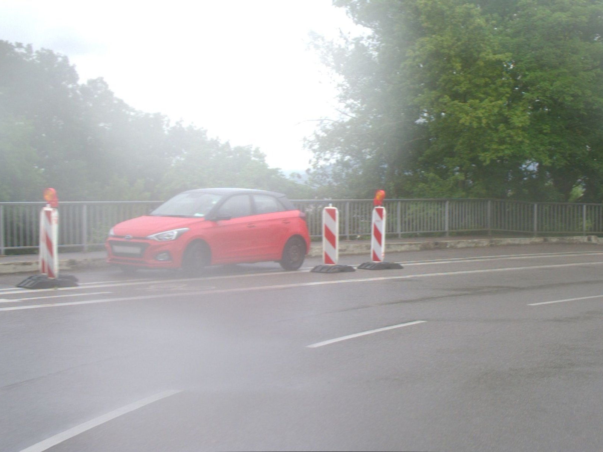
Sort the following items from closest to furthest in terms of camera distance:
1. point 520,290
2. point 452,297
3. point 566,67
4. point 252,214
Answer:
point 452,297 → point 520,290 → point 252,214 → point 566,67

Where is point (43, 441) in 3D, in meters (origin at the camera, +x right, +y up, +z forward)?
(-1.57, -1.30, 7.88)

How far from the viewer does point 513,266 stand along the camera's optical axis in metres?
25.5

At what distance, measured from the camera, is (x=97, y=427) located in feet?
27.5

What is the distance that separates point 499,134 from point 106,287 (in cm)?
1818

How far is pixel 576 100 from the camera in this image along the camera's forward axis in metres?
34.3

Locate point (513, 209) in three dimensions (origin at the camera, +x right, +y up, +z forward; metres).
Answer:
(6.31, 0.47, 38.33)

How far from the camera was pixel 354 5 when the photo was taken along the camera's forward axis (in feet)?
147

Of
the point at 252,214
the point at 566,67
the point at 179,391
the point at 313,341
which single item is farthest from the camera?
the point at 566,67

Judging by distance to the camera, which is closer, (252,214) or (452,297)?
(452,297)

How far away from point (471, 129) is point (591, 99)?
336 centimetres

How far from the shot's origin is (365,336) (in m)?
13.6

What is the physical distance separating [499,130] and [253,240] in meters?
14.6

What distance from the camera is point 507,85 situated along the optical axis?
1577 inches

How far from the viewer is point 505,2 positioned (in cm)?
3877

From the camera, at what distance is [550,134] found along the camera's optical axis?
115 ft

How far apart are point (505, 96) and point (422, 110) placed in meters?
5.11

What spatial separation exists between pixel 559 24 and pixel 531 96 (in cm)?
306

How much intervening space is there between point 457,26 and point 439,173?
20.1ft

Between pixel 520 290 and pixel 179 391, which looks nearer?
pixel 179 391

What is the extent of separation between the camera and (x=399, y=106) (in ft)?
132

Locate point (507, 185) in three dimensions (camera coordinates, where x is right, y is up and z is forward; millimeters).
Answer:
(5758, 1142, 36103)
